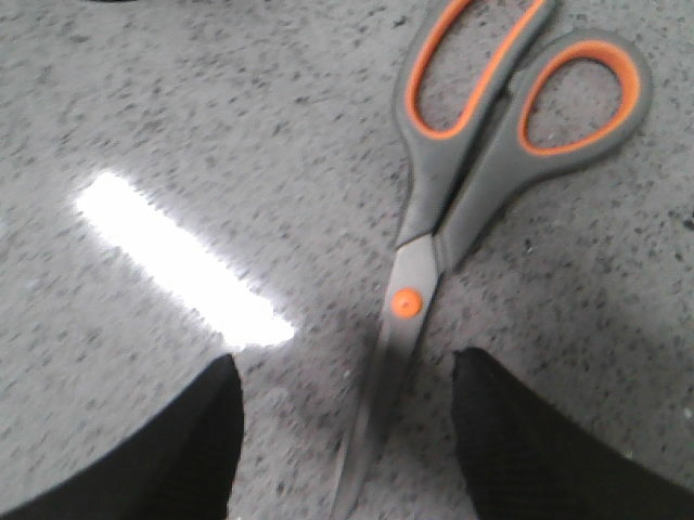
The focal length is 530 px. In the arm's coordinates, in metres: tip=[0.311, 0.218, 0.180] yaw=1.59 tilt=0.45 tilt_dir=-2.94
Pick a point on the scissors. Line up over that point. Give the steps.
Scissors: at (457, 195)
Spot straight below the gripper: (369, 357)
Offset right in the image ≈ 0.031 m
Offset up in the image ≈ 0.053 m
Image right, in the arm's axes = (cos(yaw), sin(yaw)) = (cos(1.59), sin(1.59)) = (-0.019, 1.000)
Image up, in the arm's axes = (-sin(yaw), cos(yaw)) = (-1.000, -0.019)
Move = offset right · image right + offset up · image up = 0.031 · (-0.019, 1.000) + 0.053 · (-1.000, -0.019) = (-0.054, 0.030) m
New position = tip + move = (0.311, 0.218) + (-0.054, 0.030) = (0.257, 0.248) m
Length of the move = √((-0.054)² + 0.030²) = 0.062 m
Lined up before moving (within 0.02 m)? 0.062 ≥ 0.02, so no
